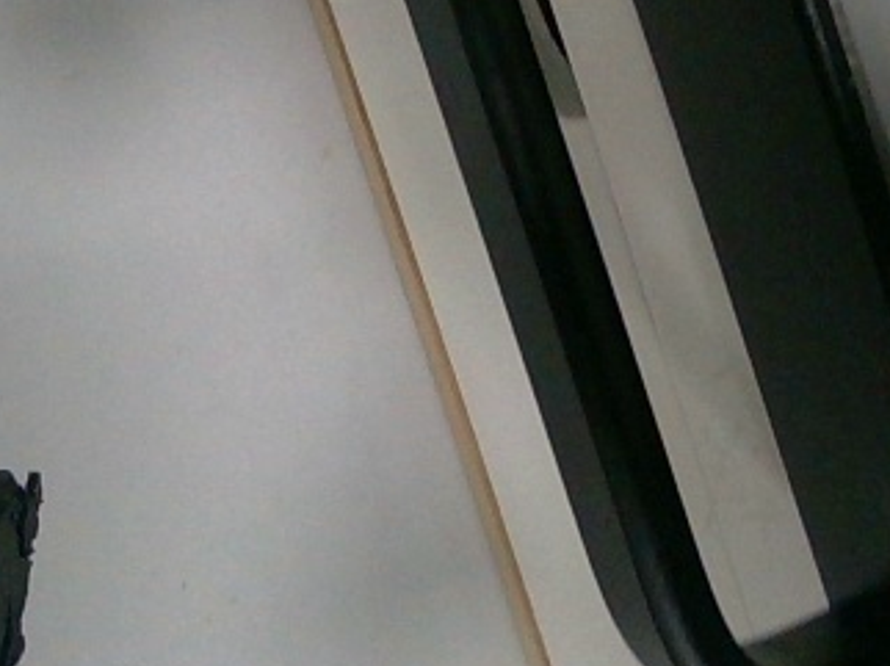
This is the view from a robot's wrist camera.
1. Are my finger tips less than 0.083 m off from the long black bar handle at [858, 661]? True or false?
true
